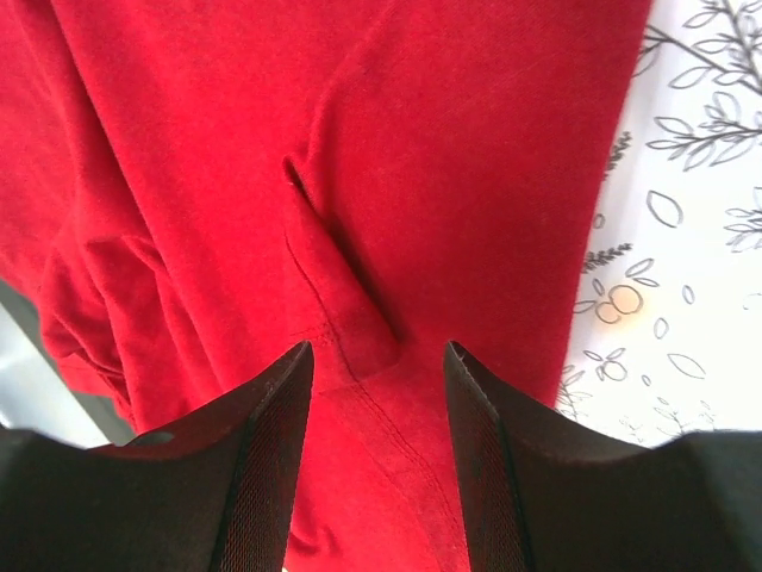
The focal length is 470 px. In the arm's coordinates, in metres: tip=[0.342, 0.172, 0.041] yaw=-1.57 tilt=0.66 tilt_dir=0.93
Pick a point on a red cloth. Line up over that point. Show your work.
Red cloth: pixel (361, 178)
Where the gripper would land: (416, 314)
Gap right in the image ≈ -0.023 m
Gap up in the image ≈ 0.046 m
Image right, in the arm's axes = (cos(yaw), sin(yaw)) = (cos(-1.57), sin(-1.57)) = (0.001, -1.000)
Image up, in the arm's axes = (-sin(yaw), cos(yaw)) = (1.000, 0.001)
Move = gap right * image right + gap up * image up = -0.023 * (0.001, -1.000) + 0.046 * (1.000, 0.001) = (0.046, 0.023) m
Goal = tip + move = (0.342, 0.172) + (0.046, 0.023) = (0.388, 0.195) m
Length of the move = sqrt(0.046^2 + 0.023^2) = 0.051 m
Lined up already (within 0.02 m)? 0.051 >= 0.02, so no
